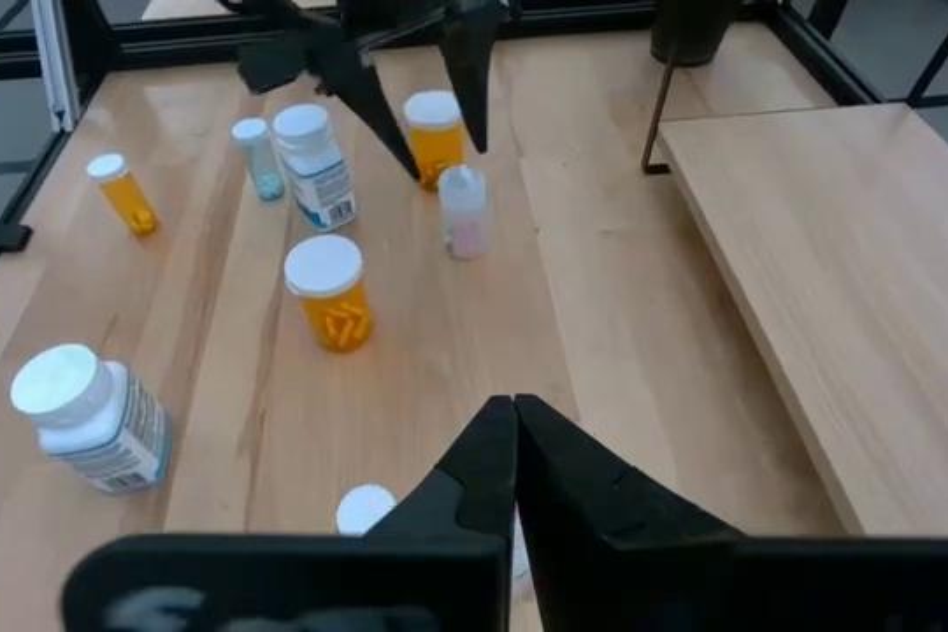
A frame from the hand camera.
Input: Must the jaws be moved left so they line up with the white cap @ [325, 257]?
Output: Yes
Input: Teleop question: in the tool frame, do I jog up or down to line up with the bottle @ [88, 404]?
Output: Down
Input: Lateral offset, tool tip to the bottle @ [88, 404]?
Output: Left by 18.6 centimetres
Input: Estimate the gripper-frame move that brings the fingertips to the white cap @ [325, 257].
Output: Left by 8.7 centimetres, then down by 2.8 centimetres, then forward by 22.9 centimetres
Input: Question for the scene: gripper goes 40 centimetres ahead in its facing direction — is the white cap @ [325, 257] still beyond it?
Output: No
